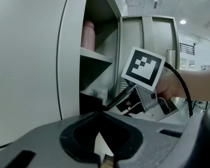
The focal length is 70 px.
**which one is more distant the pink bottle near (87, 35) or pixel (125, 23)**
Comparing how far the pink bottle near (87, 35) and pixel (125, 23) are from the camera, the farther is pixel (125, 23).

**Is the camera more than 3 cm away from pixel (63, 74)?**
Yep.

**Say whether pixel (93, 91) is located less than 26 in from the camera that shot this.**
Yep.

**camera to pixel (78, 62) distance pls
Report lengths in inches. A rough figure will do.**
The range from the camera to pixel (78, 62) is 3 in.

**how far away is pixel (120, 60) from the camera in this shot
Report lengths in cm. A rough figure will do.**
Pixel (120, 60) appears at a camera distance of 29 cm.

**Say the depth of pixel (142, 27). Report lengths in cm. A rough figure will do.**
The distance from the camera to pixel (142, 27) is 23 cm.

